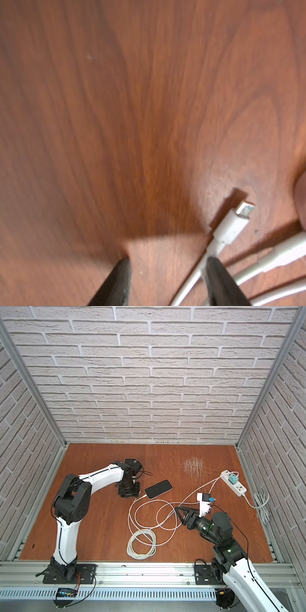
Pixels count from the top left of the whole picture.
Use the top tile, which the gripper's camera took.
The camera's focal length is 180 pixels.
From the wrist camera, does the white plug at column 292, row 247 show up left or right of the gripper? right
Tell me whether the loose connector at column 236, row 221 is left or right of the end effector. right
